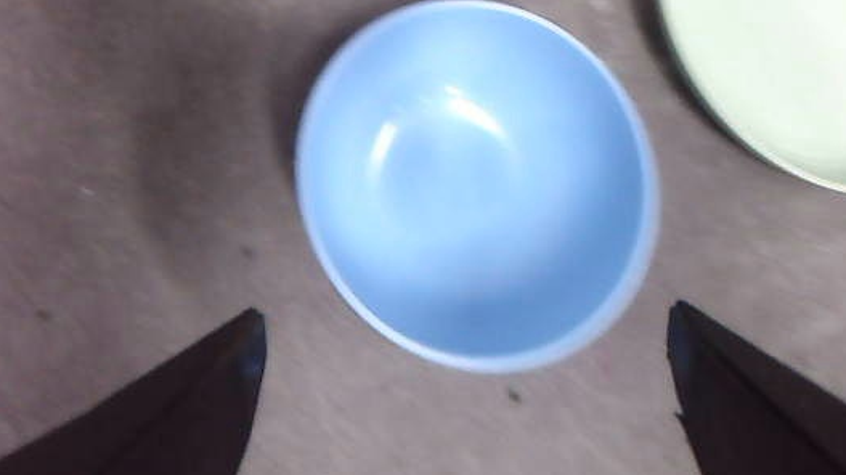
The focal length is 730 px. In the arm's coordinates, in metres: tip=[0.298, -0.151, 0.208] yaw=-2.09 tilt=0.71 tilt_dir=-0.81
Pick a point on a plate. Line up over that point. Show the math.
Plate: pixel (821, 7)
Going straight down, the gripper lands at: (362, 364)
Offset right in the picture: about 0.240 m
Offset up in the picture: about 0.188 m
Picture right, in the arm's axes = (cos(yaw), sin(yaw)) = (cos(-2.09), sin(-2.09)) = (-0.496, -0.868)
Picture up, in the arm's axes = (-sin(yaw), cos(yaw)) = (0.868, -0.496)
Move = offset right * picture right + offset up * picture up = 0.240 * (-0.496, -0.868) + 0.188 * (0.868, -0.496) = (0.044, -0.302) m
Goal = tip + move = (0.298, -0.151) + (0.044, -0.302) = (0.342, -0.453) m
Distance to move = sqrt(0.044^2 + (-0.302)^2) = 0.305 m
Lined up to begin with (within 0.02 m)? 0.305 >= 0.02, so no
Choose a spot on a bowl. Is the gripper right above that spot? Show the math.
Bowl: pixel (477, 180)
Going straight down, the gripper lands at: (362, 364)
Offset right in the picture: about 0.046 m
Offset up in the picture: about 0.076 m
Picture right, in the arm's axes = (cos(yaw), sin(yaw)) = (cos(-2.09), sin(-2.09)) = (-0.496, -0.868)
Picture up, in the arm's axes = (-sin(yaw), cos(yaw)) = (0.868, -0.496)
Move = offset right * picture right + offset up * picture up = 0.046 * (-0.496, -0.868) + 0.076 * (0.868, -0.496) = (0.043, -0.078) m
Goal = tip + move = (0.298, -0.151) + (0.043, -0.078) = (0.341, -0.229) m
Distance to move = sqrt(0.043^2 + (-0.078)^2) = 0.089 m
Lined up (within 0.02 m)? 0.089 >= 0.02, so no
